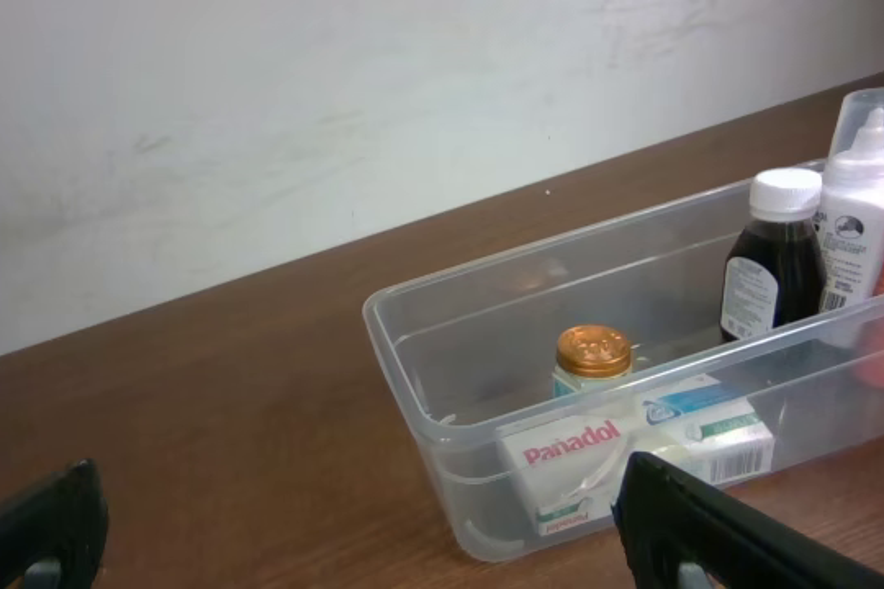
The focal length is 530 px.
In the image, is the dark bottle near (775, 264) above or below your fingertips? Above
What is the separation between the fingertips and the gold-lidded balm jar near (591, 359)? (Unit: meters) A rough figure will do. ~0.23 meters
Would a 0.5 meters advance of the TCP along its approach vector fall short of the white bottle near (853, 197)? Nope
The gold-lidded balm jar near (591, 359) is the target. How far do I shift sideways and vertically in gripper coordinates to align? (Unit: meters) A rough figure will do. 0.12 meters right / 0.09 meters down
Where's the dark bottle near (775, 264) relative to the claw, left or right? Right
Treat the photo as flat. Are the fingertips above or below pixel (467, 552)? Above
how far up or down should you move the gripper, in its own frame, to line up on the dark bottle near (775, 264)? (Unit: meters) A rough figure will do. 0.04 meters down
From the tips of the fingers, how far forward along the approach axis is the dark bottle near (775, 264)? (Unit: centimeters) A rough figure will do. ~20 centimeters
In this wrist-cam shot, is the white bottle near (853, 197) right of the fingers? Yep
